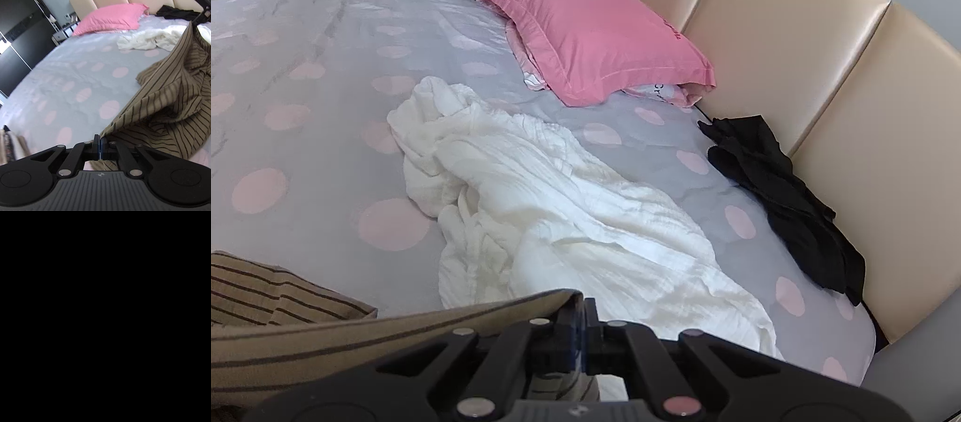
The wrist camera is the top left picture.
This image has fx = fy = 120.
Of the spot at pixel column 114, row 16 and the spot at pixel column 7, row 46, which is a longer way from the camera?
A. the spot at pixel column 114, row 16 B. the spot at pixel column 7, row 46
B
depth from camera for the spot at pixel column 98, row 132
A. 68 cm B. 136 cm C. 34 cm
C
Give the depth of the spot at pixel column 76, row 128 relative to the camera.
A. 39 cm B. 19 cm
A
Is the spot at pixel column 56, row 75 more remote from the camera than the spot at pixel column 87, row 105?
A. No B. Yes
B
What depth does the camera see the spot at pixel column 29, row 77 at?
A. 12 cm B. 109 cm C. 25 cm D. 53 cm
B
